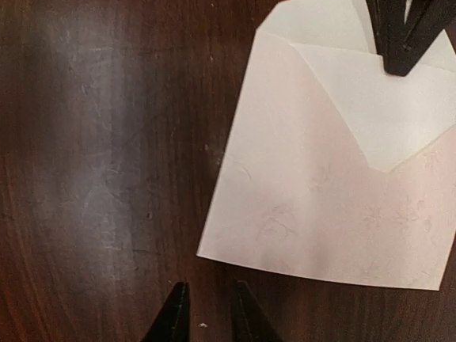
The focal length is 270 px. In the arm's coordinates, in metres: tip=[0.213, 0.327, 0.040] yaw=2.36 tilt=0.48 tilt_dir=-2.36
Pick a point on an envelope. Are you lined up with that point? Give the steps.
Envelope: at (335, 191)
Going straight down, the gripper lands at: (210, 267)
Offset right in the image ~ 0.061 m
Offset up in the image ~ 0.035 m
Image right, in the arm's axes = (cos(yaw), sin(yaw)) = (cos(2.36), sin(2.36)) = (-0.710, 0.704)
Image up, in the arm's axes = (-sin(yaw), cos(yaw)) = (-0.704, -0.710)
Move = offset right * image right + offset up * image up = 0.061 * (-0.710, 0.704) + 0.035 * (-0.704, -0.710) = (-0.068, 0.018) m
Goal = tip + move = (0.213, 0.327) + (-0.068, 0.018) = (0.145, 0.345) m
Distance to move = sqrt((-0.068)**2 + 0.018**2) = 0.070 m
Lined up (within 0.02 m)? 0.070 >= 0.02, so no
